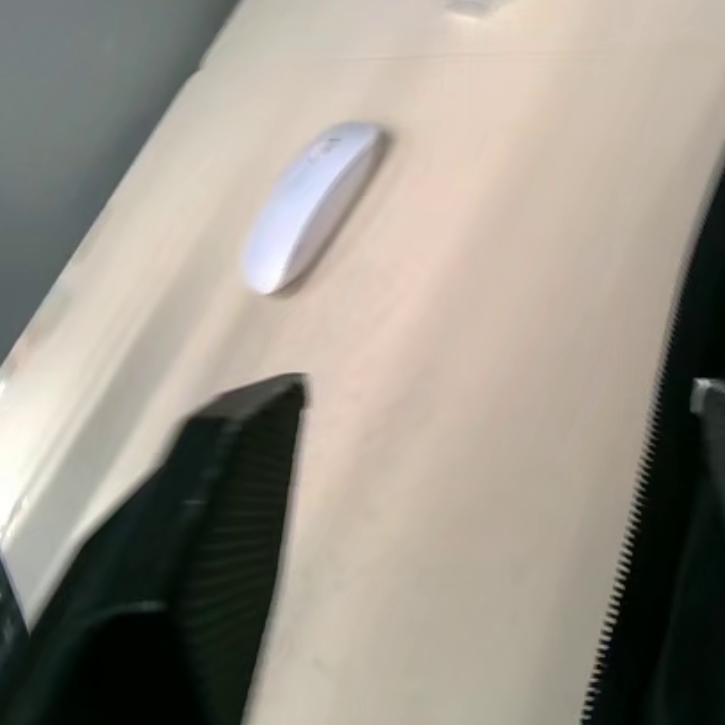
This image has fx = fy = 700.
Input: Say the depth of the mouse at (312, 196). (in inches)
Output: about 14.9 inches
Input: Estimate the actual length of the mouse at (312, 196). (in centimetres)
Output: about 11.0 centimetres
